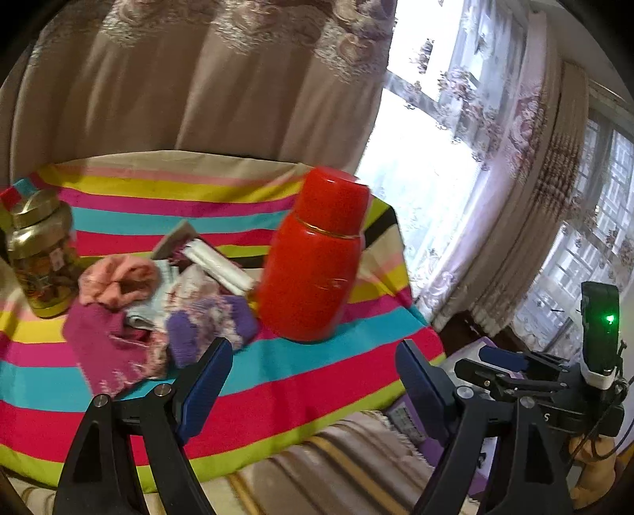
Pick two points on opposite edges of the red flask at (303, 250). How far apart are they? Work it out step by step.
True size ≈ 11.6 cm
Edge pixels: (272, 240), (357, 270)
Size in pixels = √((357 − 272)² + (270 − 240)²) = 90 px
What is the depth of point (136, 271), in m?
0.257
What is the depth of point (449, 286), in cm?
115.1
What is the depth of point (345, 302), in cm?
33.4
